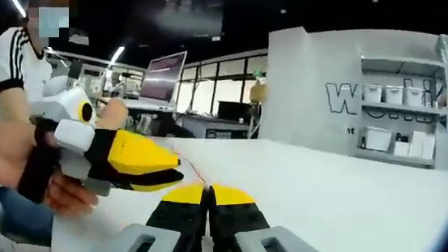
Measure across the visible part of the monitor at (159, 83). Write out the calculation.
Physical size ≈ 22.7 cm
Edges: (153, 99), (170, 55)
Size in pixels = sqrt((170 - 153)^2 + (99 - 55)^2) = 47 px
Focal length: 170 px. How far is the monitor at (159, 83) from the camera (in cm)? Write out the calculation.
Distance from the camera = focal length * physical size / size in pixels = 170 * 22.7 / 47 = 82.1 cm
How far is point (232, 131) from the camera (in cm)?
267.7
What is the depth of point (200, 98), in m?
5.27
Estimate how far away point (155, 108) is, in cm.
62.7
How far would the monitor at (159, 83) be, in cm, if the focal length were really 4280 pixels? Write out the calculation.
Distance from the camera = focal length * physical size / size in pixels = 4280 * 22.7 / 47 = 2067.1 cm
